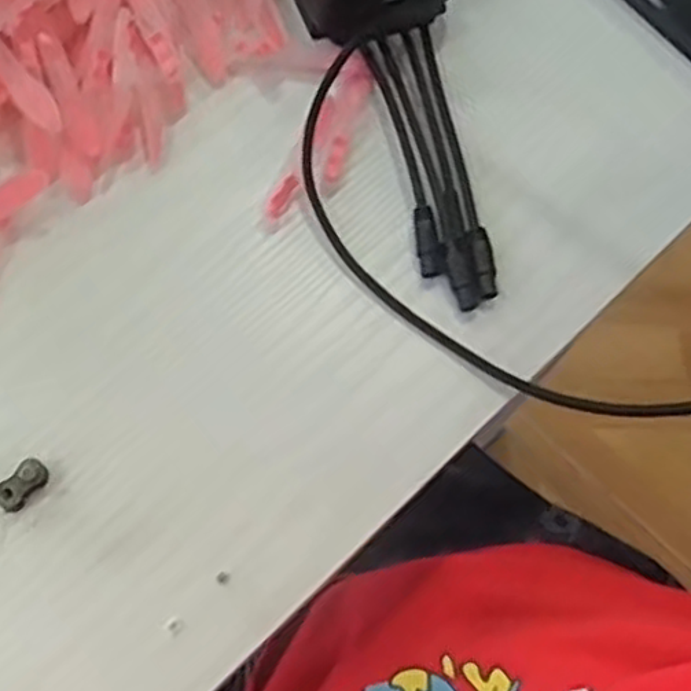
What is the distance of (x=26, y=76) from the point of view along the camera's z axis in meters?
0.383

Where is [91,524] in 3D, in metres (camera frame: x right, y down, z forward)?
(-0.106, 0.074, 0.342)

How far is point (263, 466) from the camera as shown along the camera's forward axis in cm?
36.7

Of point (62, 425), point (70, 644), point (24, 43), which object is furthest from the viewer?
point (24, 43)

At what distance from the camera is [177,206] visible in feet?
1.336

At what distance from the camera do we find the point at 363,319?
0.394 m

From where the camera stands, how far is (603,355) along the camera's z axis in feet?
4.079

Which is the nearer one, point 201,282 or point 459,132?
point 201,282

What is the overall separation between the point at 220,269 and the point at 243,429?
7.8cm

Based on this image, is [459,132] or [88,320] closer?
[88,320]

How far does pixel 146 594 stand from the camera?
0.334m

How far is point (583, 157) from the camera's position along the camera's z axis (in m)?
0.435

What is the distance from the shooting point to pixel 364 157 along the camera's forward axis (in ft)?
1.389

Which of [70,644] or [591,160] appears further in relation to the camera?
[591,160]

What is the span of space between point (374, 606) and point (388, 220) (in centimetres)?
18.9

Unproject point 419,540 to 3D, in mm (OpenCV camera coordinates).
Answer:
(41, 112, 495)

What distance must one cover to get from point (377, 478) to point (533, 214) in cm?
14.9

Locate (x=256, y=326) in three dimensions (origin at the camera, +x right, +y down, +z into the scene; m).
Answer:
(-0.042, -0.009, 0.391)

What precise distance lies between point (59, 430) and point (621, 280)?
25.7 cm

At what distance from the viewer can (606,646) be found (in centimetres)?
34.6

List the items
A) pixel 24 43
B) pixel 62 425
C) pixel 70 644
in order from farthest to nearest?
1. pixel 24 43
2. pixel 62 425
3. pixel 70 644

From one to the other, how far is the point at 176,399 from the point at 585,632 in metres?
0.196

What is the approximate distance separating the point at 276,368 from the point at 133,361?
6.5 cm
